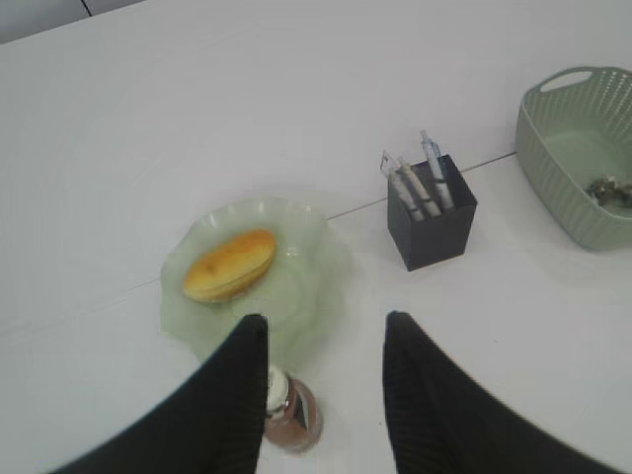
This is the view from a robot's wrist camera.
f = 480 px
The pen holder located at (429, 241) lies ahead of the gripper tips, along the gripper axis, by 38 cm.
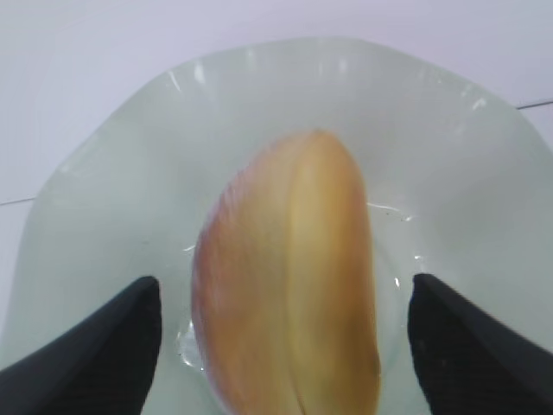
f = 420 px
The plate located at (458, 169) lies ahead of the gripper tips, along the gripper axis, by 7 cm.
